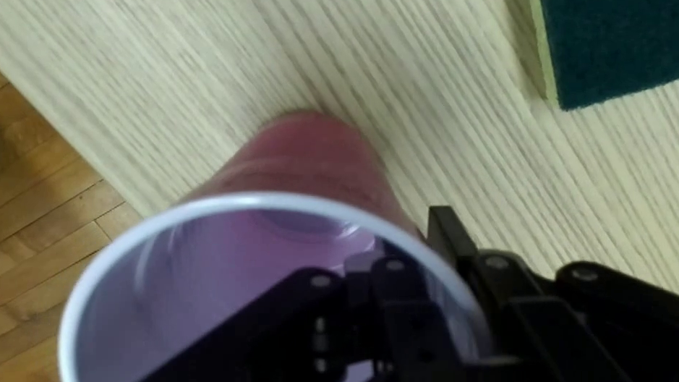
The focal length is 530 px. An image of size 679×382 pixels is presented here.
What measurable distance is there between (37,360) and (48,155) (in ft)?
1.64

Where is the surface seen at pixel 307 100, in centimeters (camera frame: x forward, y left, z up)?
(20.9, 1.3, 3.6)

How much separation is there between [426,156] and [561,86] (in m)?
0.06

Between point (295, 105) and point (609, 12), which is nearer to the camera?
point (609, 12)

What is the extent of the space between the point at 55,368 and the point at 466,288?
1292 millimetres

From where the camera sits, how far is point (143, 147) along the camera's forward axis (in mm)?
217

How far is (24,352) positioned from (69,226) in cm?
35.6

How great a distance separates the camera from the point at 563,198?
224 mm

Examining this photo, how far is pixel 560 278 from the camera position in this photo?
123 millimetres

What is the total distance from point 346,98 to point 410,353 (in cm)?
13.5

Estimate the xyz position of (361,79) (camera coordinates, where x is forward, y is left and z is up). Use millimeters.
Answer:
(206, -8, 43)

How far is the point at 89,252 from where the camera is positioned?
1.04 m

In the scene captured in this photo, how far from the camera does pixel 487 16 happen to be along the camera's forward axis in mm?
196

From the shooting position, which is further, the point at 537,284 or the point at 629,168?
the point at 629,168

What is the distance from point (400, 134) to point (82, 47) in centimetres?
12.8

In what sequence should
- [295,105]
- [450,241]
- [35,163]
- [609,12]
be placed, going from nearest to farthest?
[450,241], [609,12], [295,105], [35,163]

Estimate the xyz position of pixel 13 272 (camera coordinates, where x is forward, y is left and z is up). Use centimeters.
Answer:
(106.5, 67.0, -16.7)

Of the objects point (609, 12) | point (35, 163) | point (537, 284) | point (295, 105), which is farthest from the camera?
point (35, 163)

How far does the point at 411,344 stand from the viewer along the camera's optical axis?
93mm

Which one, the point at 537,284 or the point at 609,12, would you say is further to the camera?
the point at 609,12

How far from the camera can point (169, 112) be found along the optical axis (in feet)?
0.69

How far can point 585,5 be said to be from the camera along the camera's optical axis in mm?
181

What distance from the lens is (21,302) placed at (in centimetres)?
109.3
